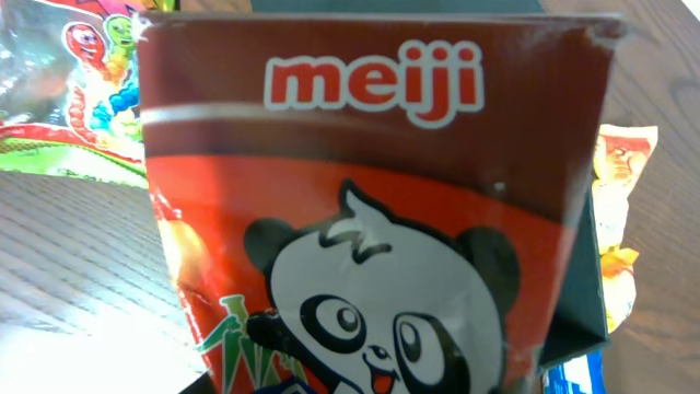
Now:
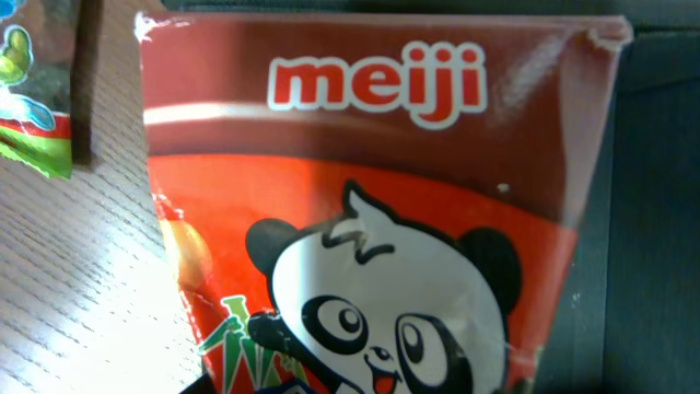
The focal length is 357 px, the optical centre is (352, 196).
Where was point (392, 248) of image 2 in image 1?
moved
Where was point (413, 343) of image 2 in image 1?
moved
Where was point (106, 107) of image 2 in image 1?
hidden
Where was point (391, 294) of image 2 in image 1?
moved
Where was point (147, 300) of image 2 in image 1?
hidden
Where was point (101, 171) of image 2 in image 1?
hidden
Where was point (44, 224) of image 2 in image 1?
[149, 228]
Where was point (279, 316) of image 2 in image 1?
moved
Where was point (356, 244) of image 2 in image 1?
moved
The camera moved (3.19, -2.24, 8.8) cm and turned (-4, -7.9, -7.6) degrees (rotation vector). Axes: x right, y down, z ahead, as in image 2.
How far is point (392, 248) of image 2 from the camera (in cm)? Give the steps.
In image 1: it moved, so can't triangulate
Estimated depth ≈ 6.2 cm
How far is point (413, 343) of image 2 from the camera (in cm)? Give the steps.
In image 1: it moved, so can't triangulate
Estimated depth ≈ 6.2 cm
